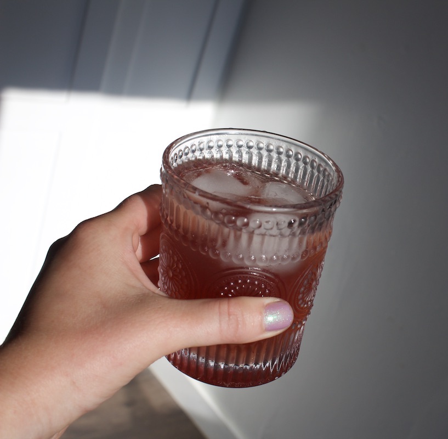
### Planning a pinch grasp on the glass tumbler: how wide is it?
3.0 inches

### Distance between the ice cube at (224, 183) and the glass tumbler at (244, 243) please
1.8 inches

